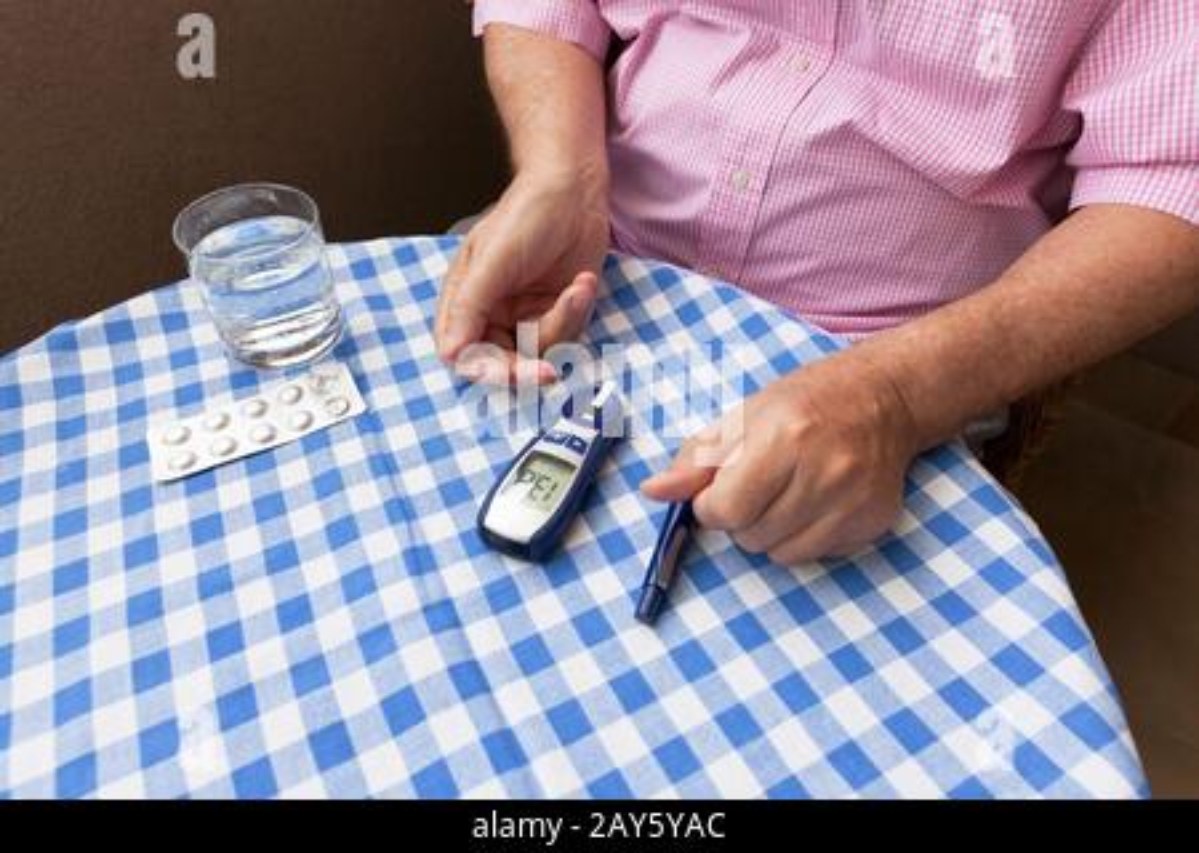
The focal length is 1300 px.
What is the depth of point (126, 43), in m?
0.822
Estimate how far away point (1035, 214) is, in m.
0.662
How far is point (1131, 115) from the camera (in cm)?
57.8
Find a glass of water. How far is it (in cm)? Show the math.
Position in the image: (262, 273)
Endpoints: (222, 190), (307, 361)
Apparent size = √((307 - 222)² + (361 - 190)²) = 191 px
Physical size ≈ 9.1 cm
Distance = focal length · physical size / apparent size = 1300 · 9.1 / 191 = 61.9 cm
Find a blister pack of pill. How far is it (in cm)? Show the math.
Position in the image: (254, 422)
Endpoints: (150, 459), (355, 387)
Apparent size = √((355 - 150)² + (459 - 387)²) = 217 px
Physical size ≈ 9.6 cm
Distance = focal length · physical size / apparent size = 1300 · 9.6 / 217 = 57.5 cm
